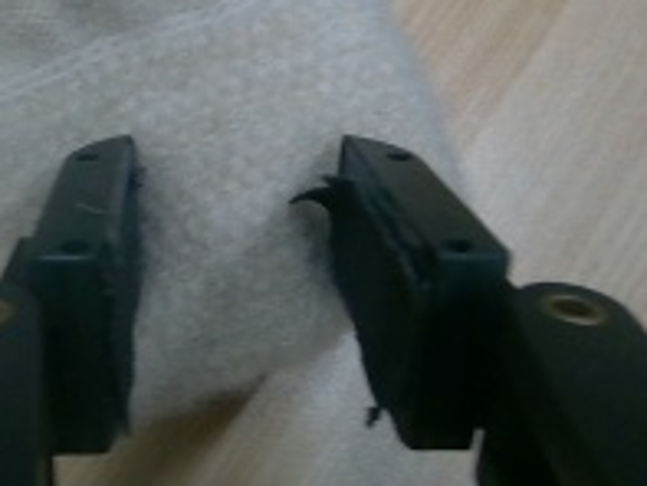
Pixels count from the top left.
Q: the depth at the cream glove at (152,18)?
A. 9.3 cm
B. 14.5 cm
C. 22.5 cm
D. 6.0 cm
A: A
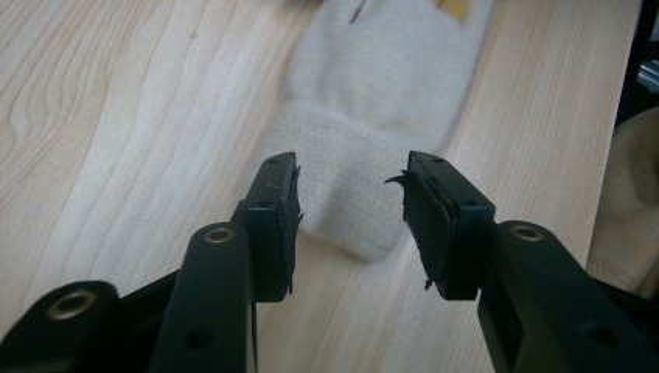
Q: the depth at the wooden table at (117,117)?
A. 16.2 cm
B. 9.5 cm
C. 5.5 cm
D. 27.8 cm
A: A
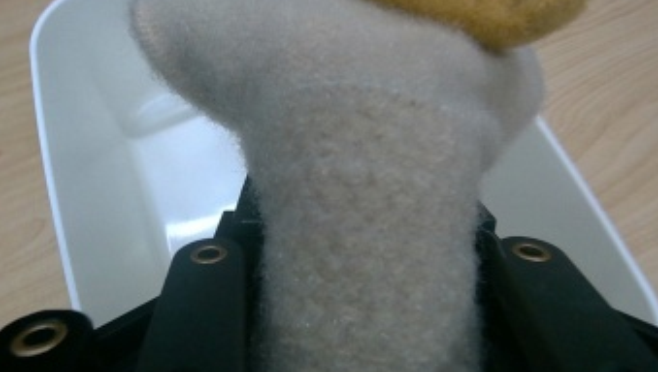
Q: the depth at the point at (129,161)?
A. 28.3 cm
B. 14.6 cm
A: A
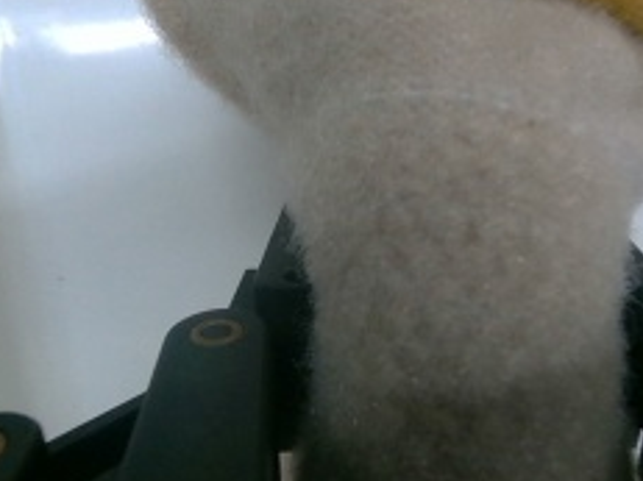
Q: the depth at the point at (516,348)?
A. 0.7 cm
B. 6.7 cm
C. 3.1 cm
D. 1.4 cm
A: B
